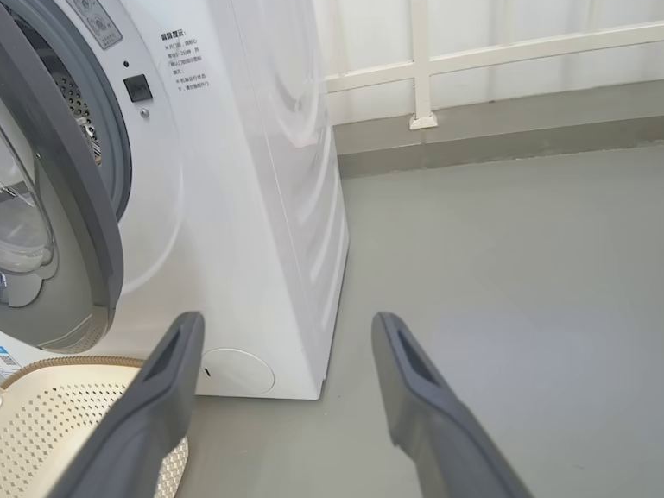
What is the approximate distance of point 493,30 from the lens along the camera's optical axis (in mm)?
1021

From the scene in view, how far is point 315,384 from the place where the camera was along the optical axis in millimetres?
545

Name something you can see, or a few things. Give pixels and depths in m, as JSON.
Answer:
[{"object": "grey gasket", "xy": [115, 143], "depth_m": 0.381}, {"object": "white railing", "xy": [502, 55], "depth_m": 1.000}]

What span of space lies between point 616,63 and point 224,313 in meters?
1.132

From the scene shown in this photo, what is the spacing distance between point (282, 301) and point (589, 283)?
50.0 cm

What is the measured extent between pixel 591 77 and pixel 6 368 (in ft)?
4.621

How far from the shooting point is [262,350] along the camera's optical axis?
20.25 inches

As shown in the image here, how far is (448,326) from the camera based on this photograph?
667mm

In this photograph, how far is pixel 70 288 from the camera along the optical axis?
1.074 ft

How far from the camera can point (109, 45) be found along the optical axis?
1.092ft

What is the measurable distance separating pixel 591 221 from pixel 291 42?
25.09 inches

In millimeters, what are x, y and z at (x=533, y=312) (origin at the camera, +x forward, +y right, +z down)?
(663, 293, 95)

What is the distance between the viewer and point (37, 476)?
0.534 m

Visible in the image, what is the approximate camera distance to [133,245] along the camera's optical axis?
17.99 inches

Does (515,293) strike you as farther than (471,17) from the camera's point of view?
No

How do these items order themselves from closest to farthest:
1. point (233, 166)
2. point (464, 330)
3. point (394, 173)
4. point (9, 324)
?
point (233, 166)
point (9, 324)
point (464, 330)
point (394, 173)

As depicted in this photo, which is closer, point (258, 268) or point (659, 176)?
point (258, 268)

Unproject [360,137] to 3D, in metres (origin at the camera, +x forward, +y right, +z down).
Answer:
(1.086, 0.069, -0.279)
